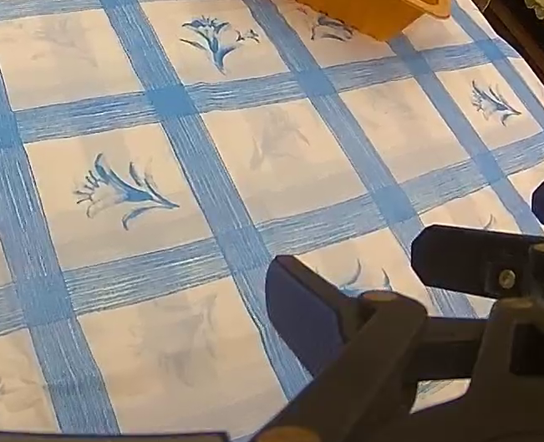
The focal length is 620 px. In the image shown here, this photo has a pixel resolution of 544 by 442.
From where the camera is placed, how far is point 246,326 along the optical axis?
13.28 inches

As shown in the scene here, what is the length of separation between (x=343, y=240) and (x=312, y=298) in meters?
0.27

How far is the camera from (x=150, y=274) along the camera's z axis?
33.2 centimetres

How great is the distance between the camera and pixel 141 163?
369mm

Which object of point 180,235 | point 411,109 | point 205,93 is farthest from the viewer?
point 411,109

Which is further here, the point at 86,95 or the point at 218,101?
the point at 218,101

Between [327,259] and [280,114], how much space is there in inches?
4.45

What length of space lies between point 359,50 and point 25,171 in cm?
29.6

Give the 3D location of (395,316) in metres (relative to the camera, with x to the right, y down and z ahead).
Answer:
(0.020, 0.016, 0.100)

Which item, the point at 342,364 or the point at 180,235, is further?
the point at 180,235

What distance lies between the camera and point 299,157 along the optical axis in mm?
416

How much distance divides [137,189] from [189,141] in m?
0.05

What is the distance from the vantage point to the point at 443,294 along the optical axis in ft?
1.30

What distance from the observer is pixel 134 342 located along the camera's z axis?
30.9 cm

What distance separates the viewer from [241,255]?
1.181 feet

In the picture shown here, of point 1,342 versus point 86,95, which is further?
point 86,95

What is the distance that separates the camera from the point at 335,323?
10.9 centimetres

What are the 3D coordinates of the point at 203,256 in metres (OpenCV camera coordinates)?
(-0.038, 0.020, 0.350)

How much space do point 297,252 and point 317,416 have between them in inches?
11.91

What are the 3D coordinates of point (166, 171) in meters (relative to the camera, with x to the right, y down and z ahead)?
(-0.063, -0.030, 0.371)

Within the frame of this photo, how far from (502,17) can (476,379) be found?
2.41 meters

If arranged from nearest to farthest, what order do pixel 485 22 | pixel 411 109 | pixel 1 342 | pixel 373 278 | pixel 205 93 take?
1. pixel 1 342
2. pixel 373 278
3. pixel 205 93
4. pixel 411 109
5. pixel 485 22

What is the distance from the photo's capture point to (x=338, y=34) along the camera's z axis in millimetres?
507
